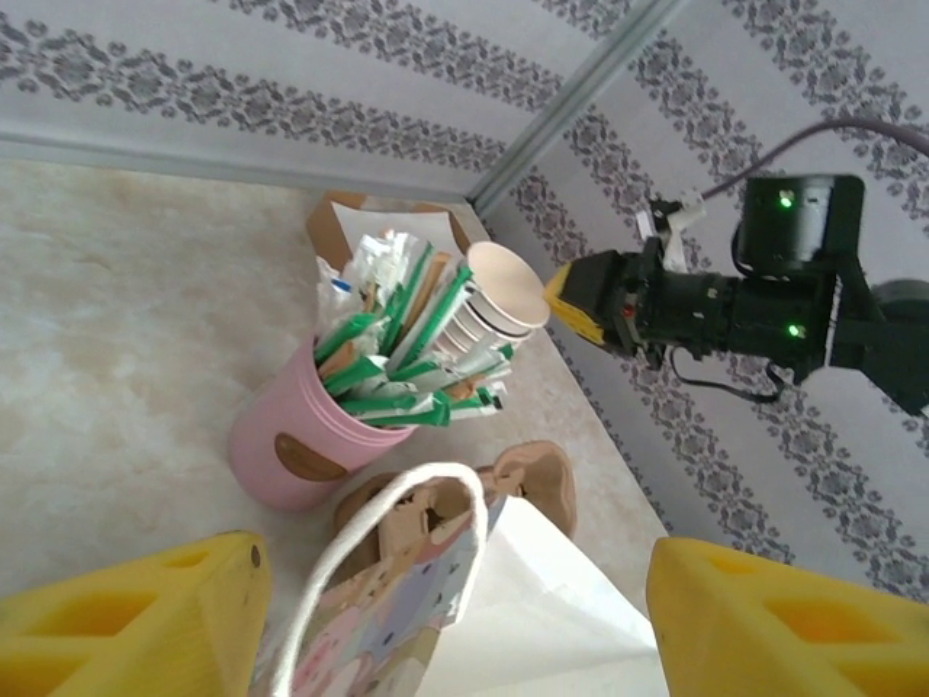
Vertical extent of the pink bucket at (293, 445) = 0.15 m.
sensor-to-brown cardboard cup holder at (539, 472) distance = 0.53 m.
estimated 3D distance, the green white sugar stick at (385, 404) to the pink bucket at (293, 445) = 0.10 m.
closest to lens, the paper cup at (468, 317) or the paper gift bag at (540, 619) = The paper gift bag.
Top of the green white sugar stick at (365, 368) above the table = 0.22 m.
